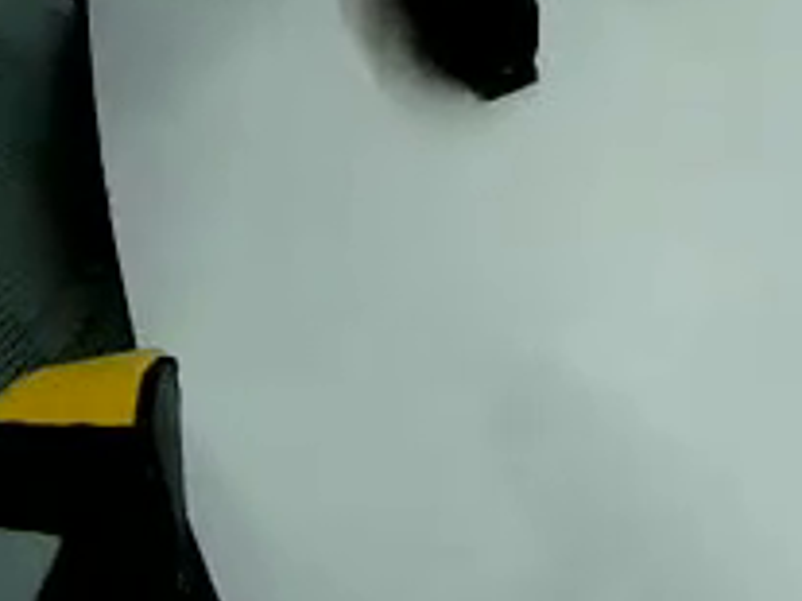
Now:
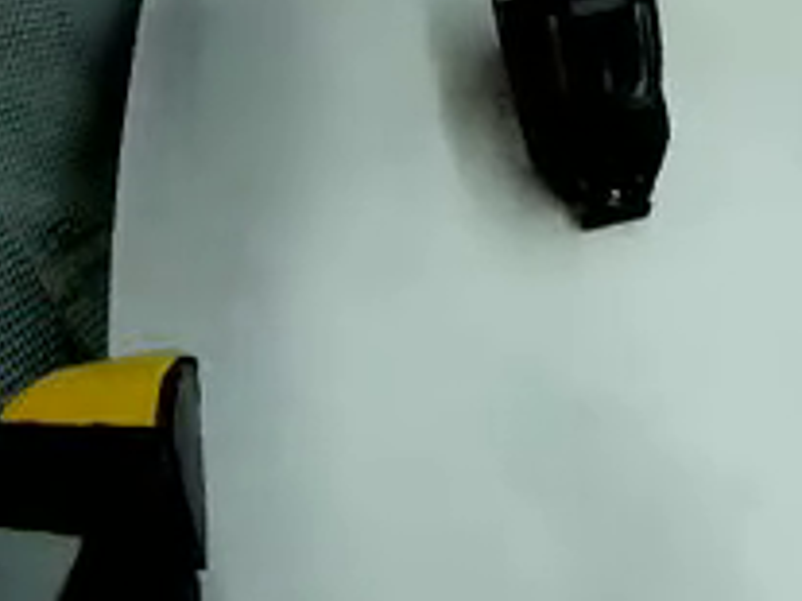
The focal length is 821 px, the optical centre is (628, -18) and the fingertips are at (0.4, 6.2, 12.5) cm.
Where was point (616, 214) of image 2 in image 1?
[510, 84]
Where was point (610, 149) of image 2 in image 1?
[492, 28]
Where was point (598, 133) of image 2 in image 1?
[478, 13]
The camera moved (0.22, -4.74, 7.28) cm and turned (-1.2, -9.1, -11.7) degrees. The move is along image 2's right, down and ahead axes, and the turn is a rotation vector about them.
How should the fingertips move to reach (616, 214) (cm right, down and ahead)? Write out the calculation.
Same point in image 1: (510, 84)
Lens distortion: small
Without the rotation = (510, 84) rotated by (1.2, 9.1, 11.7) degrees = (624, 53)
Disparity in y = 53 - 214 = -161 px
Pixels from centre = 53 - (-18) = 71 px
Depth = (focal length * move down - pixels from centre * move ahead) / disparity = (821 * (-4.74) - 71 * 7.28) / (-161) = (-3891.54 - 516.88) / (-161) = -4408.42 / (-161) = 27.4 cm
Right of the camera ≈ -0.4 cm
Down from the camera ≈ 8.0 cm
From the fingertips = (right, down, depth) - fingertips = (-0.4, 8.0, 27.4) - (0.4, 6.2, 12.5) = (-0.8, 1.8, 14.9) cm
Between the fingers? no
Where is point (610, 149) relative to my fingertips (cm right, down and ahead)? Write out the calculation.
Same point in image 1: (492, 28)
Lens distortion: small
Without the rotation = (492, 28) rotated by (1.2, 9.1, 11.7) degrees = (618, -5)
Disparity in y = -5 - 149 = -154 px
Pixels from centre = -5 - (-18) = 13 px
Depth = (focal length * move down - pixels from centre * move ahead) / disparity = (821 * (-4.74) - 13 * 7.28) / (-154) = (-3891.54 - 94.64) / (-154) = -3986.18 / (-154) = 25.9 cm
Right of the camera = (x - centre x) * depth / focal length = (610 - 628) * 25.9 / 821 = -0.6 cm
Down from the camera = (y - centre y) * depth / focal length = (149 - (-18)) * 25.9 / 821 = 5.3 cm
From the fingertips = (right, down, depth) - fingertips = (-0.6, 5.3, 25.9) - (0.4, 6.2, 12.5) = (-1.0, -0.9, 13.4) cm
Between the fingers? no
